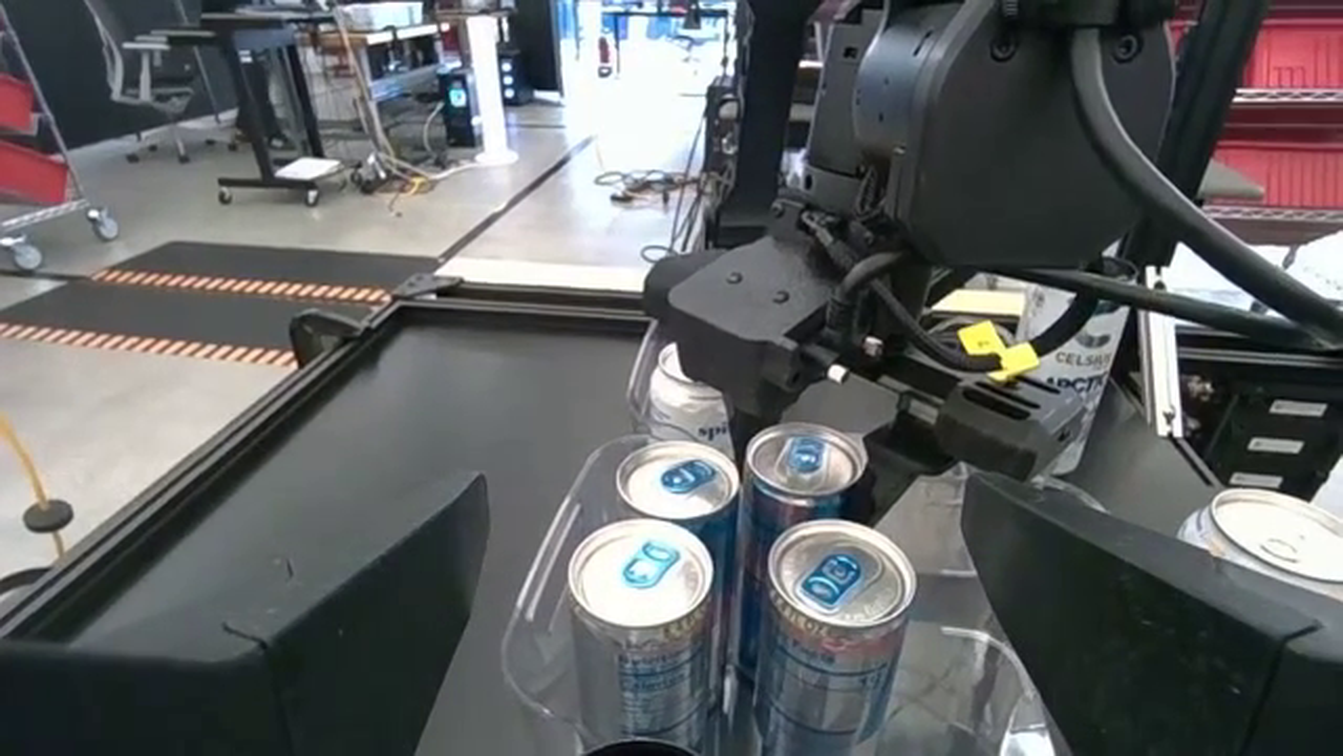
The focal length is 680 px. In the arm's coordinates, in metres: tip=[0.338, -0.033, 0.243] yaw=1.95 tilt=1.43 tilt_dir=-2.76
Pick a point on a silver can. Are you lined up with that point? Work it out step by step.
Silver can: at (1262, 528)
Going straight down, the gripper lands: below the picture
Offset right in the picture ≈ 0.238 m
Offset up in the picture ≈ 0.136 m
Picture right, in the arm's axes = (cos(yaw), sin(yaw)) = (cos(1.95), sin(1.95)) = (-0.370, 0.929)
Picture up, in the arm's axes = (-sin(yaw), cos(yaw)) = (-0.929, -0.370)
Move = offset right × picture right + offset up × picture up = 0.238 × (-0.370, 0.929) + 0.136 × (-0.929, -0.370) = (-0.214, 0.171) m
New position = tip + move = (0.338, -0.033) + (-0.214, 0.171) = (0.124, 0.138) m
Length of the move = √((-0.214)² + 0.171²) = 0.274 m
Lined up (within 0.02 m)? 0.274 ≥ 0.02, so no
